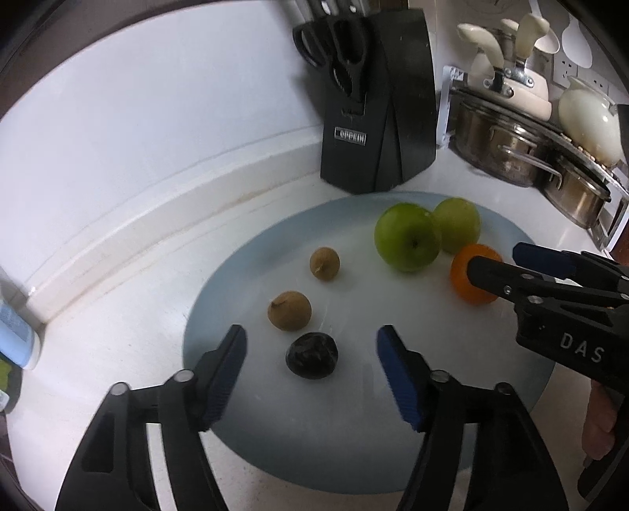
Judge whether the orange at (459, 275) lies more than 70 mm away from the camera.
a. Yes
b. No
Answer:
a
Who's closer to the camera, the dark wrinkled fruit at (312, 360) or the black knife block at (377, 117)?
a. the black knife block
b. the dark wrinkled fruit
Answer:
b
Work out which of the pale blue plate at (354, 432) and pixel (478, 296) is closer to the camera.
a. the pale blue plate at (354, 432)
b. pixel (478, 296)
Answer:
a
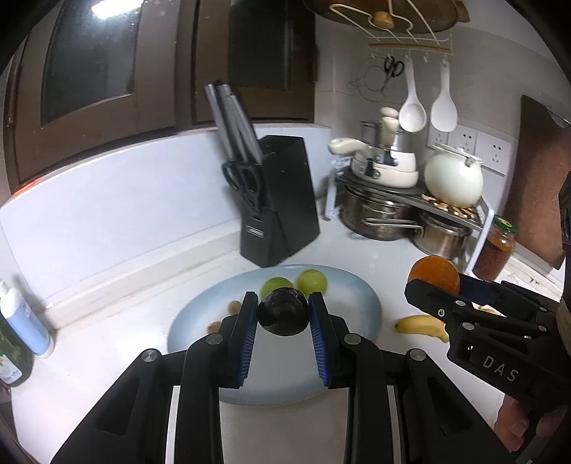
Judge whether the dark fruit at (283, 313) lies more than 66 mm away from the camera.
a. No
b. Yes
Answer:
b
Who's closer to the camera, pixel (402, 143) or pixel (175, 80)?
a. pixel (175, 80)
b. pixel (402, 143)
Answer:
a
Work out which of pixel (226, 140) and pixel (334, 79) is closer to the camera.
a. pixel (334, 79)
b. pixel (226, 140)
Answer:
b
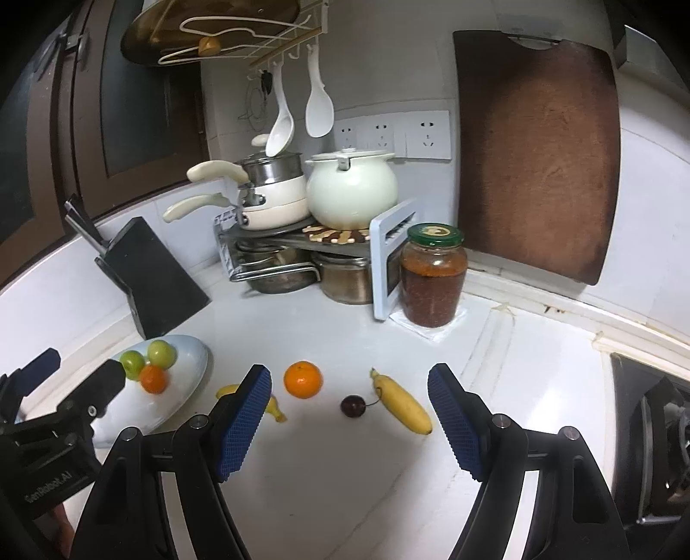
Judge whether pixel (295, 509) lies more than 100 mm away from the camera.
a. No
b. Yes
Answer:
b
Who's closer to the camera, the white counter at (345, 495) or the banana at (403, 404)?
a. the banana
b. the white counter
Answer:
b
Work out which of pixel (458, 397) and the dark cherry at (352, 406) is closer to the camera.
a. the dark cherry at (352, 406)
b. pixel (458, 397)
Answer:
b
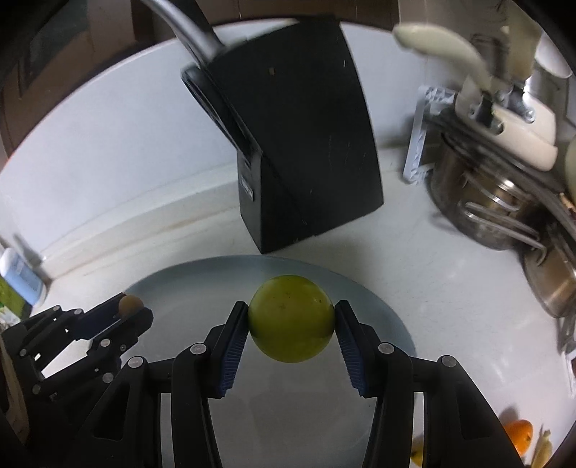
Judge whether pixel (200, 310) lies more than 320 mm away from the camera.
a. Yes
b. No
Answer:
b
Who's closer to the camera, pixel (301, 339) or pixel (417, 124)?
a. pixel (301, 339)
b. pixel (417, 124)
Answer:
a
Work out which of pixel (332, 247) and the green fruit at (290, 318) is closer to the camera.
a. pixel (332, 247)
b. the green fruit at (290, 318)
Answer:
b
